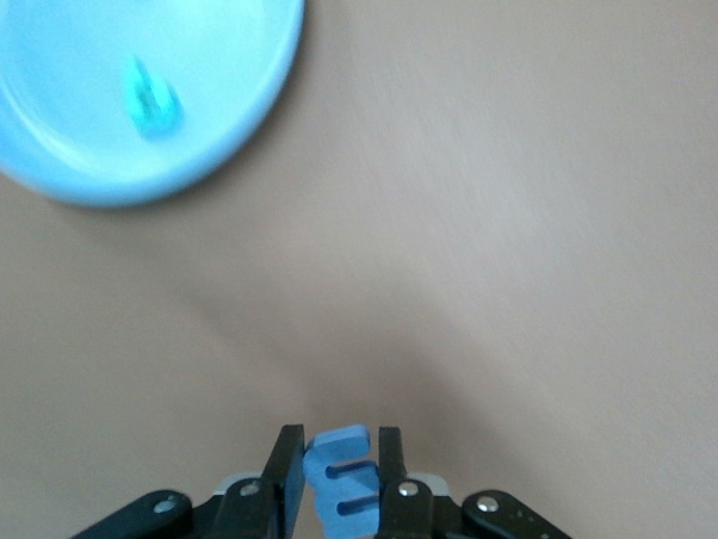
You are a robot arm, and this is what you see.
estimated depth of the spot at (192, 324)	24.7 cm
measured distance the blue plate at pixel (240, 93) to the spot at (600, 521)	27.5 cm
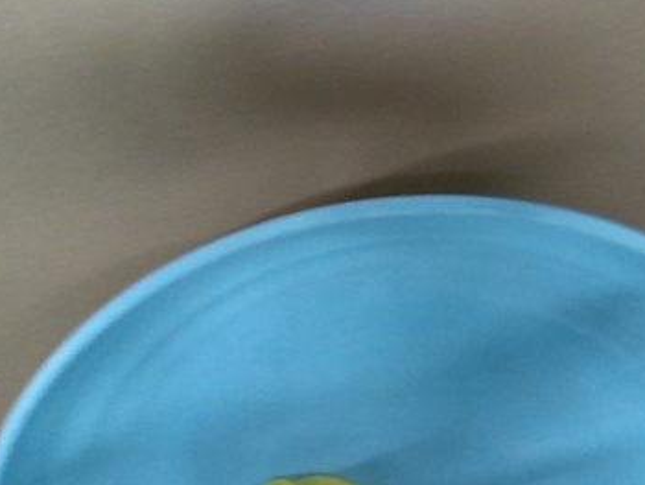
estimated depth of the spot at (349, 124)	14.7 cm
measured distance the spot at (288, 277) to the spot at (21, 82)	6.3 cm
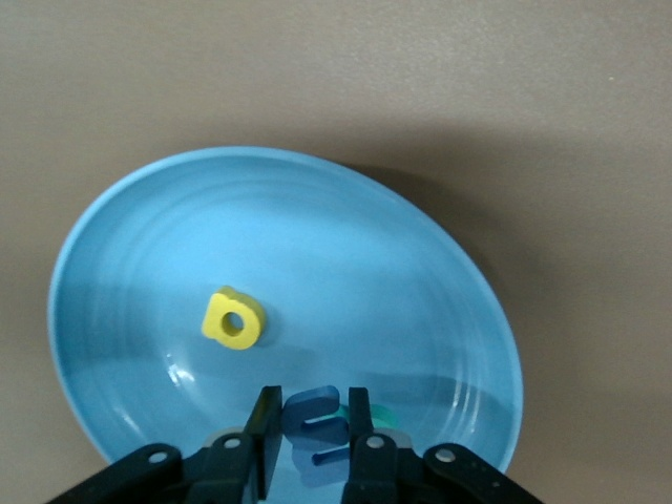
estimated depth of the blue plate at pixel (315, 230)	15.9 cm
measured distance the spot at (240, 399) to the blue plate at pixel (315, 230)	9.4 cm
